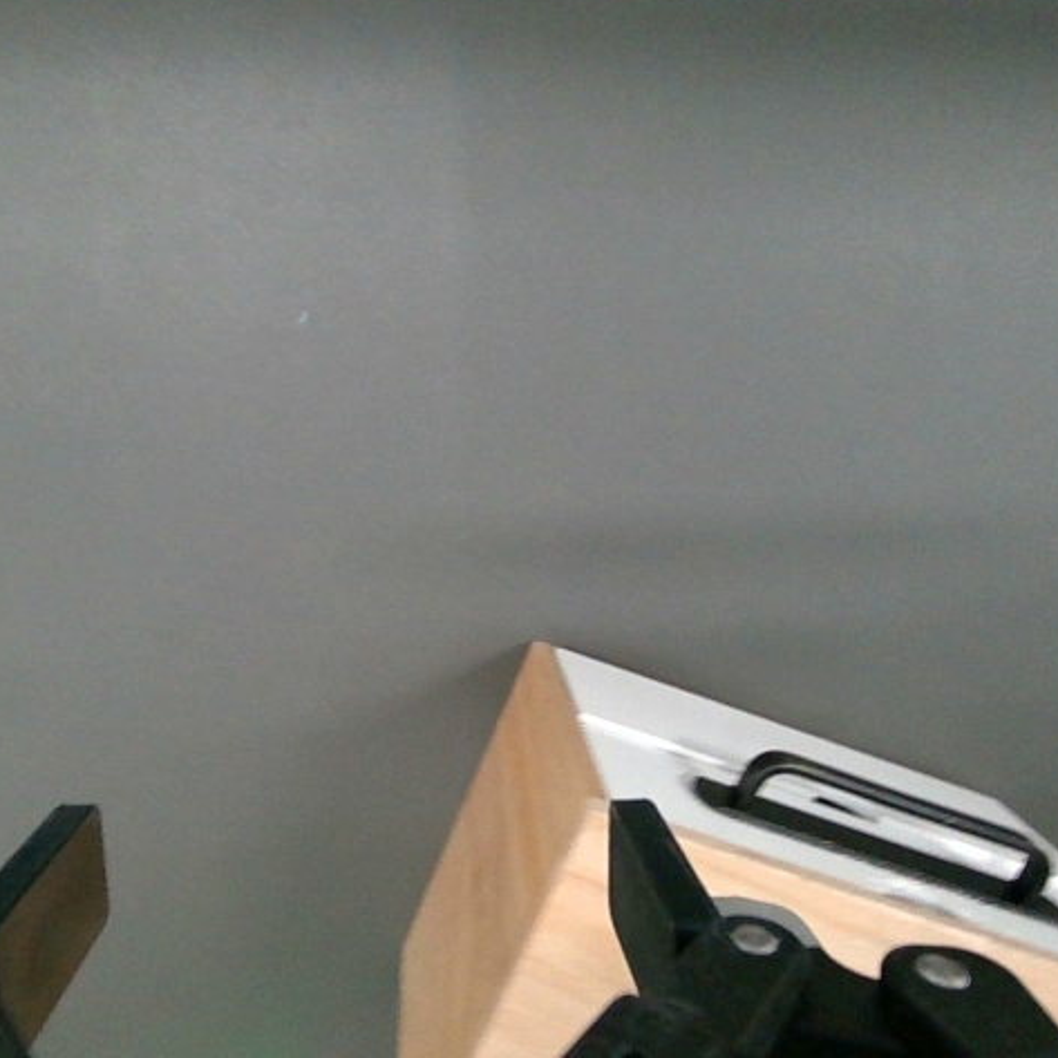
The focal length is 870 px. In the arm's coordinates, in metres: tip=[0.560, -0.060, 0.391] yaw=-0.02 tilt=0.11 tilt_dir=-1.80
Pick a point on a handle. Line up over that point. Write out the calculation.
Handle: pixel (1025, 889)
Going straight down, the gripper lands at: (412, 504)
Gap right in the image ≈ 0.314 m
Gap up in the image ≈ -0.179 m
Image right, in the arm's axes = (cos(yaw), sin(yaw)) = (cos(-0.02), sin(-0.02)) = (1.000, -0.020)
Image up, in the arm's axes = (-sin(yaw), cos(yaw)) = (0.020, 1.000)
Move = gap right × image right + gap up × image up = 0.314 × (1.000, -0.020) + (-0.179) × (0.020, 1.000) = (0.310, -0.185) m
Target = tip + move = (0.560, -0.060) + (0.310, -0.185) = (0.870, -0.245) m
Distance to move = √(0.310² + (-0.185)²) = 0.361 m
Lined up already (within 0.02 m)? 0.361 ≥ 0.02, so no
